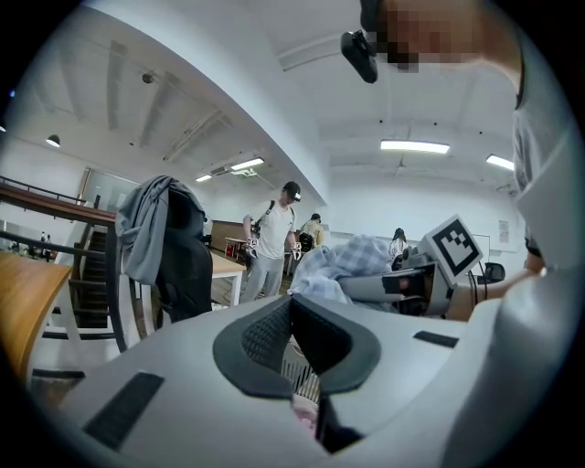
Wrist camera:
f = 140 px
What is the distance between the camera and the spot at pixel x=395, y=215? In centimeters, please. 267
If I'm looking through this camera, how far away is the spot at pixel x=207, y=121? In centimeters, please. 210
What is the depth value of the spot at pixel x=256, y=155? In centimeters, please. 328
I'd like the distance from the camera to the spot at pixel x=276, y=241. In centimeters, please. 142
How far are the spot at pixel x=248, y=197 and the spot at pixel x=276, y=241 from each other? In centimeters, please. 369
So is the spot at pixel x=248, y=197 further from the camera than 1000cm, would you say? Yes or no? No.
